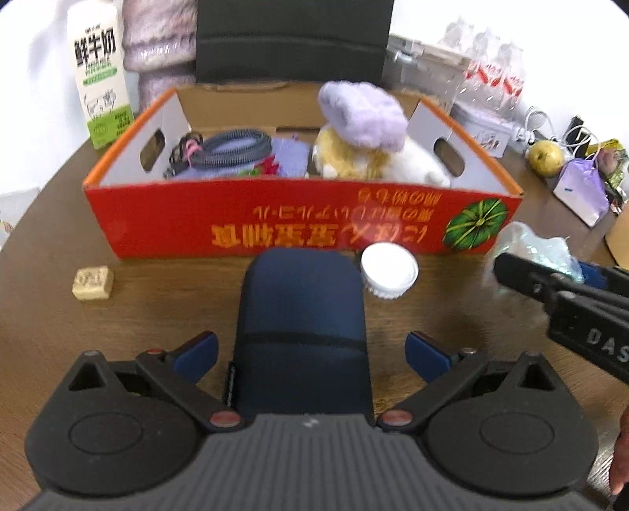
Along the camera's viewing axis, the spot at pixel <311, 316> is 15.1 centimetres out.
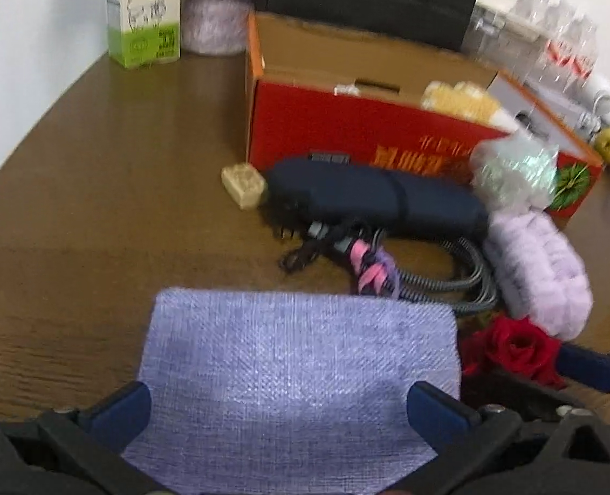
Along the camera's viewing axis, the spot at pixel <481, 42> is 45.5 centimetres out.
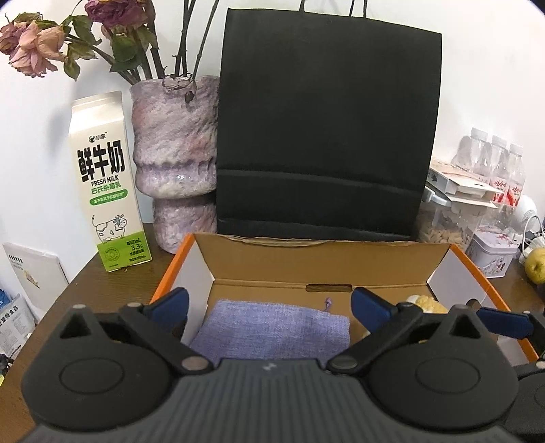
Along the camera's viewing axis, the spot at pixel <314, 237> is 31.5 centimetres out.
